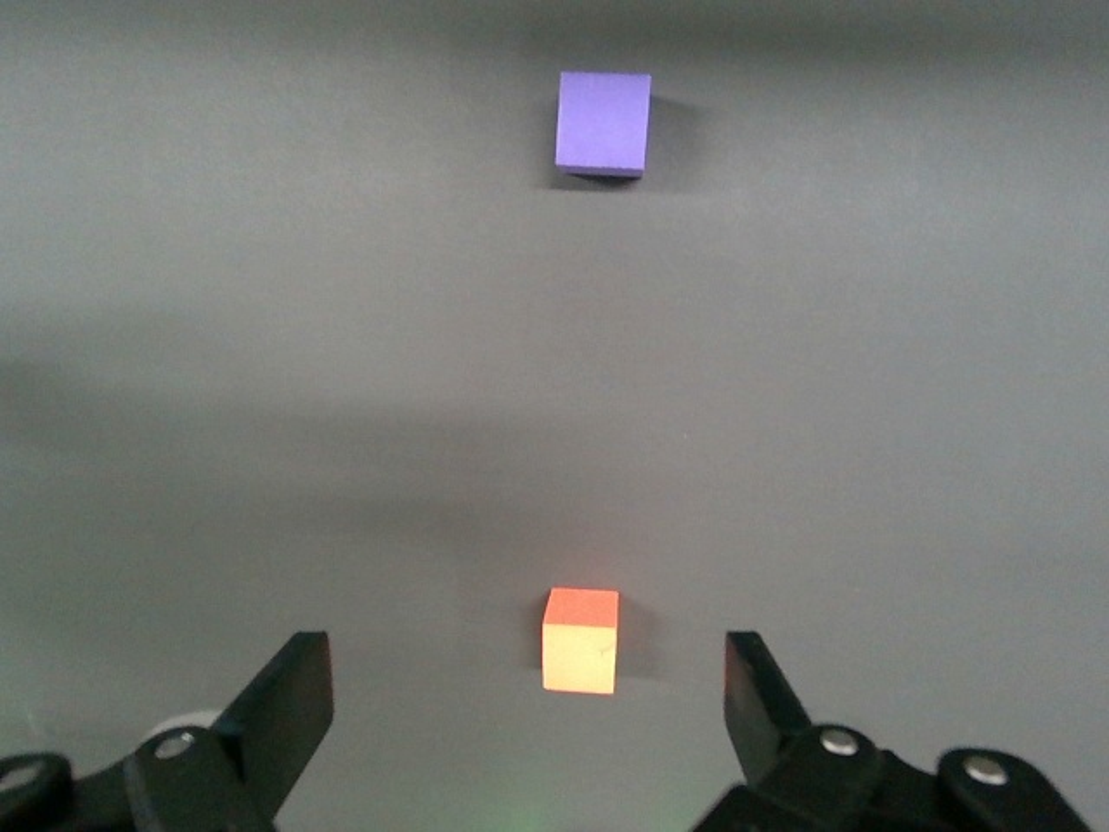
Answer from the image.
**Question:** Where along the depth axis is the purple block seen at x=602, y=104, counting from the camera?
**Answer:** Maybe 45.4 cm.

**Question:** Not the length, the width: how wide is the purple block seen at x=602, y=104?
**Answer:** Close to 6.1 cm.

